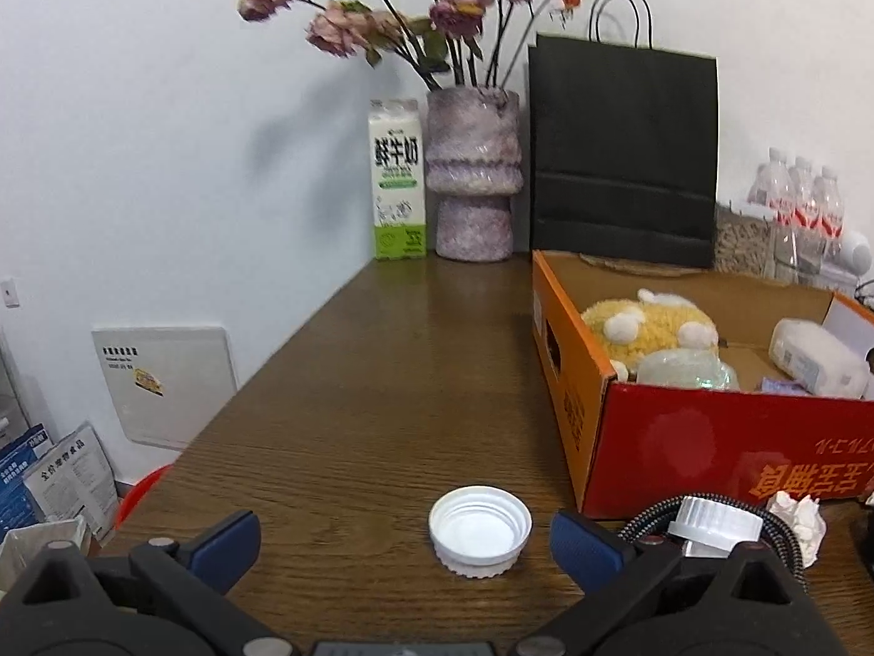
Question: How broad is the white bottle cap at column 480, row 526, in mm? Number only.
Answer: 40

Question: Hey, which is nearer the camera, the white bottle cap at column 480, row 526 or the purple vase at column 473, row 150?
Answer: white bottle cap

